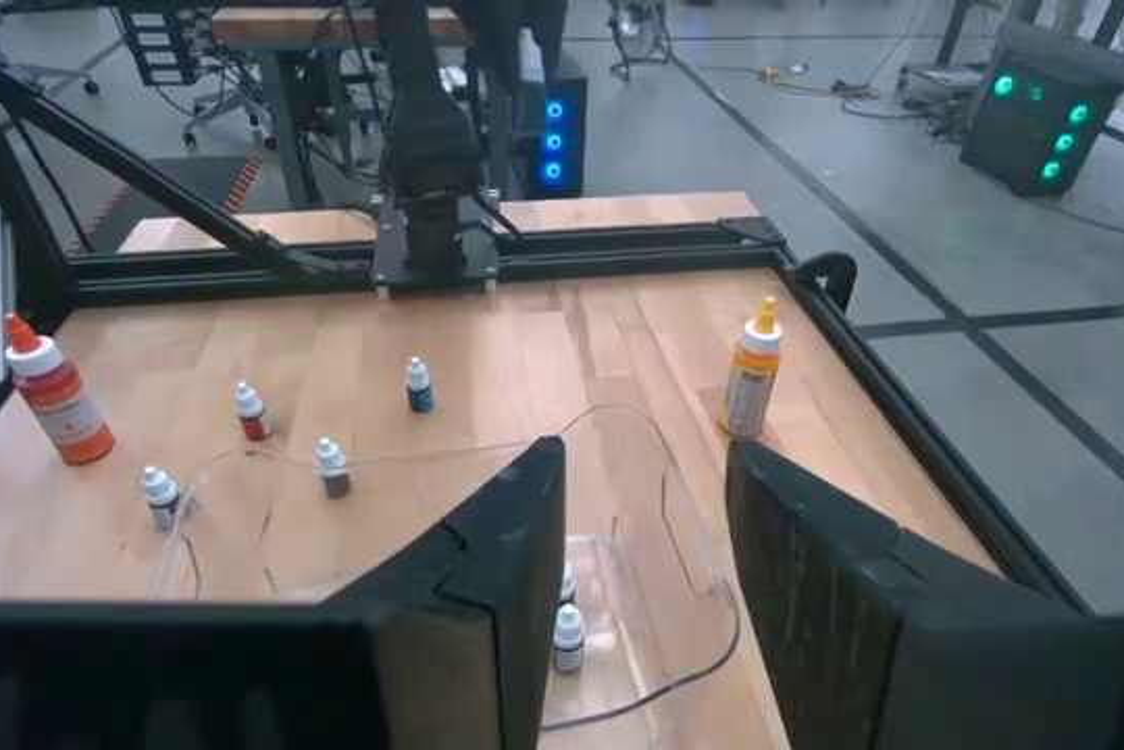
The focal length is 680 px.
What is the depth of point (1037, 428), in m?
1.934
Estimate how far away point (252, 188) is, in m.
2.573
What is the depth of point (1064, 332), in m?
2.344
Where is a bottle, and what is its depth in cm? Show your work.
Position in the image: (48, 382)
Endpoints: (6, 316), (98, 457)
Apparent size = sqrt((98 - 6)^2 + (457 - 316)^2) = 168 px
Physical size ≈ 11.5 cm
Distance from the camera = focal length * physical size / apparent size = 680 * 11.5 / 168 = 46.5 cm
